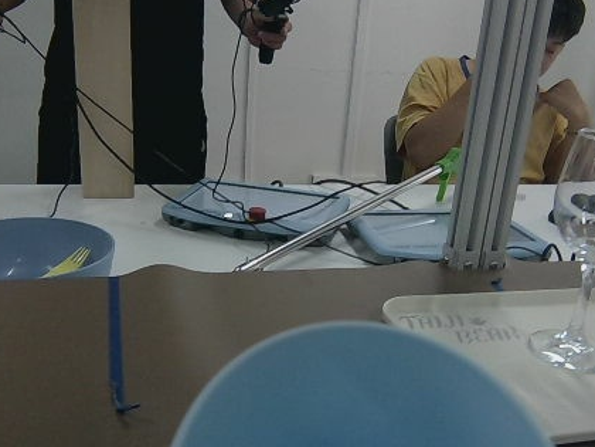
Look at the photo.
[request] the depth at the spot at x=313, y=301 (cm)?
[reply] 64.1 cm
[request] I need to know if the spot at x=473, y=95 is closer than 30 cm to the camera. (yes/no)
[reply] no
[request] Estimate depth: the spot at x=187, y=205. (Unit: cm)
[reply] 112.9 cm
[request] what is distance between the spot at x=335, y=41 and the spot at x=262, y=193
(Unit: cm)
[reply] 142.6 cm
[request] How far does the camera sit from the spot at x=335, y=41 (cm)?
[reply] 248.3 cm
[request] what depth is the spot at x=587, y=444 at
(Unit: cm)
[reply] 45.7 cm
